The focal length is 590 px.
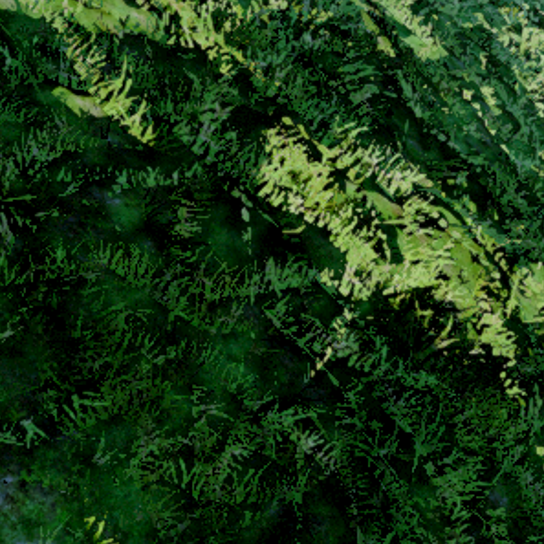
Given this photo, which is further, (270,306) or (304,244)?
(304,244)

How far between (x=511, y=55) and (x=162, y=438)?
10307 millimetres

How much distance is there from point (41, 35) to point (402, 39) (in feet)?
18.9

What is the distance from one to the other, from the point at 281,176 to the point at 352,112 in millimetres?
1843

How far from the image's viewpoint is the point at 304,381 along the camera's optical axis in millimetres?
4548

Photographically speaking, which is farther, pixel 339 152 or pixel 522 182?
pixel 522 182

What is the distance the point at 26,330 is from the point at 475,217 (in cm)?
513

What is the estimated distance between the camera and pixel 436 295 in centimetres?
582

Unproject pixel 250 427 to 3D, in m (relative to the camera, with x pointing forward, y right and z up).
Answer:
(3.95, -0.15, -1.02)

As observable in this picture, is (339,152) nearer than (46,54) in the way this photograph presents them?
No

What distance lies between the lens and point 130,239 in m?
4.40

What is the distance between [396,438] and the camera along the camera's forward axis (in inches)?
188

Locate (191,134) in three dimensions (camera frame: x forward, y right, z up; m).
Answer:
(5.31, -0.74, 1.27)

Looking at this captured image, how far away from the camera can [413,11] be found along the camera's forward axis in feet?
31.3

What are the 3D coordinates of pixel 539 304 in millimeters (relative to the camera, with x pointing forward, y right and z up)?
(6834, 3095, -362)

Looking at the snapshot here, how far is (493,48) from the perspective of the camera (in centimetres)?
1063

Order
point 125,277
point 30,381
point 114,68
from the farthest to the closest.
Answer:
point 114,68 > point 125,277 > point 30,381

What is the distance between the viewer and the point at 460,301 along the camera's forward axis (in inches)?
227

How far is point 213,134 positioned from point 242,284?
1597 mm

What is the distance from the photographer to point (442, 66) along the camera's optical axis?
28.8ft

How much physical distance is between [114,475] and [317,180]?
336 cm

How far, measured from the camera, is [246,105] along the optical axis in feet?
19.2

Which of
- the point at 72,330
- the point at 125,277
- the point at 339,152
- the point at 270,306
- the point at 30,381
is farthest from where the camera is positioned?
the point at 339,152
